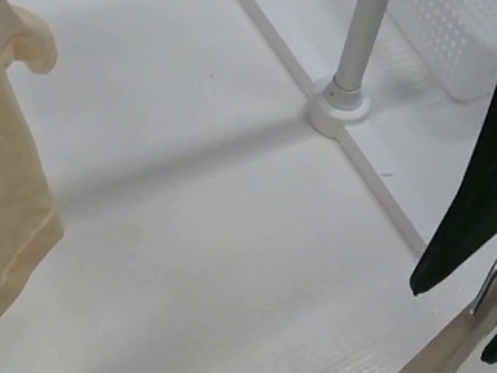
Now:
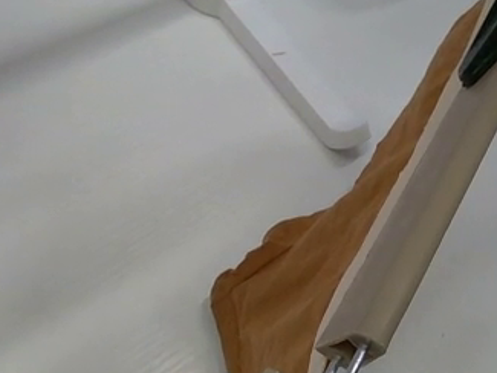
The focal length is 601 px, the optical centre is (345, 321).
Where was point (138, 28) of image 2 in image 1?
[268, 145]
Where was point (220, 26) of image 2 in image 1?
[338, 147]
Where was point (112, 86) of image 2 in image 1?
[240, 192]
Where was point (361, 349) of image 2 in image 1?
moved
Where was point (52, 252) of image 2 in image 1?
[171, 330]
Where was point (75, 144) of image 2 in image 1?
[203, 238]
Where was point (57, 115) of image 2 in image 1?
[192, 213]
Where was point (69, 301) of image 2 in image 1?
out of view
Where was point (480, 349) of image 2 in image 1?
out of view
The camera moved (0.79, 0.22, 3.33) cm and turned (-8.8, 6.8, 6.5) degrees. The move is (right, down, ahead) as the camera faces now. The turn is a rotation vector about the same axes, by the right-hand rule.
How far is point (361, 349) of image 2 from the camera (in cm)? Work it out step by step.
In image 1: it moved, so can't triangulate
Depth ≈ 14.8 cm
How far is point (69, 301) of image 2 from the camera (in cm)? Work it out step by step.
In image 1: out of view, so can't triangulate
Depth ≈ 37.5 cm
